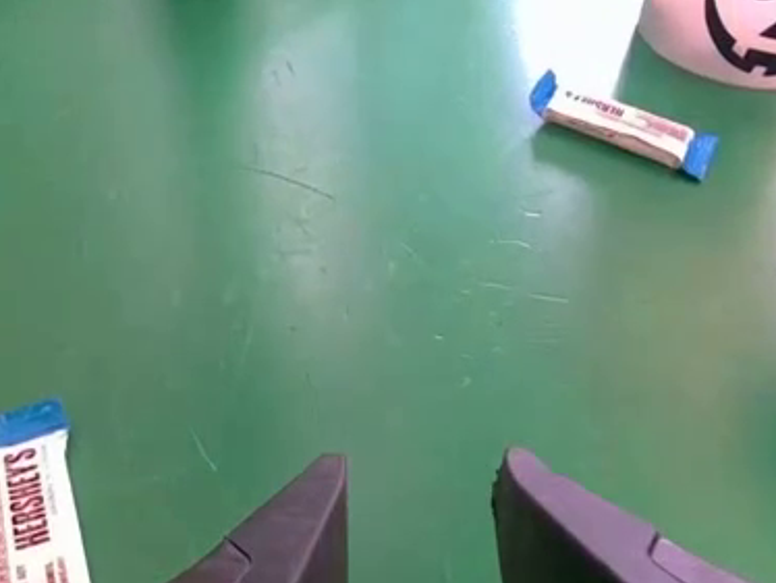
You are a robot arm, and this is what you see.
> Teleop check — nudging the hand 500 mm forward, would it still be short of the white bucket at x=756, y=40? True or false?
False
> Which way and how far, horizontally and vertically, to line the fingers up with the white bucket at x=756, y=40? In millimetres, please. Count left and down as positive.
[-199, -94]
